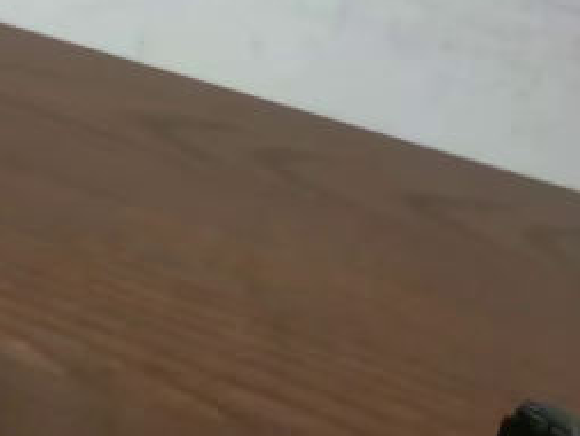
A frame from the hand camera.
Depth estimate for the spot at pixel x=441, y=416, please. (Unit: inches) Reply in plain English. Estimated at 15.0 inches.
How far do you reckon the spot at pixel x=33, y=246 is from the spot at pixel x=21, y=283 in inches? Reply in plain English. Best guess: 1.2 inches.
What depth does the camera see the spot at pixel x=528, y=209 at in inches? Reply in plain English. Its depth is about 24.4 inches.
